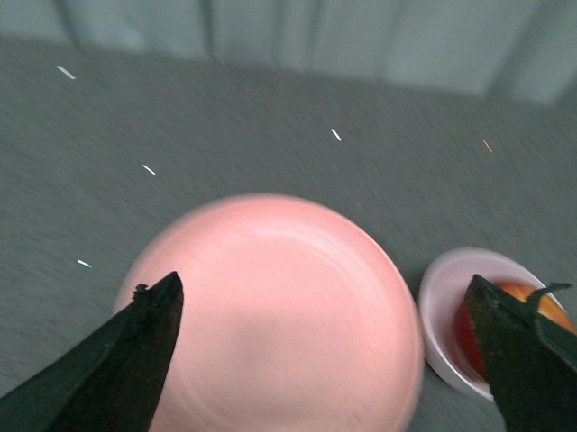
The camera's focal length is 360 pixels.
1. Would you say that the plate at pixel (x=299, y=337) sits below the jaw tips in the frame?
Yes.
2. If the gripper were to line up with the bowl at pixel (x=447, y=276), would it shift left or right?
The answer is right.
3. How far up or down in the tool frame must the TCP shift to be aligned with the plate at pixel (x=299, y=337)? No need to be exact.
Move the gripper 16 cm down.
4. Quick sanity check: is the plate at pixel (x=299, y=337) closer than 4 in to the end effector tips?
no
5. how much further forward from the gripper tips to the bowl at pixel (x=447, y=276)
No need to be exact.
Something like 17 cm.
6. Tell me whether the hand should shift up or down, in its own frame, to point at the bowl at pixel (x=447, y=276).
You'd move down.
